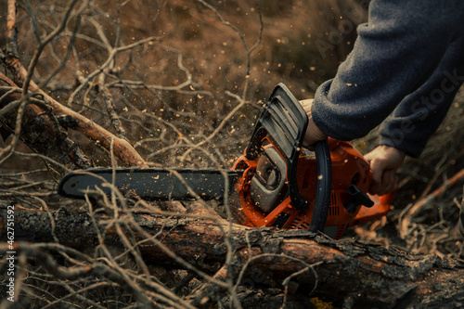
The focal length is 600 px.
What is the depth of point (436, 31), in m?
1.179
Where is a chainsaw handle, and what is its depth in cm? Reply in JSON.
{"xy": [322, 186], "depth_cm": 131.2}
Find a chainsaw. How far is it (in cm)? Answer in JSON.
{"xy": [262, 178], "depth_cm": 140.6}
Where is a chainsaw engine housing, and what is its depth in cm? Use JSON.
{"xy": [278, 202], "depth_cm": 138.2}
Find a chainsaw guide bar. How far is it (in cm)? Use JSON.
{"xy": [149, 183], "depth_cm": 132.9}
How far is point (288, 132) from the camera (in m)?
1.342
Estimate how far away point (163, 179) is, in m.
1.333
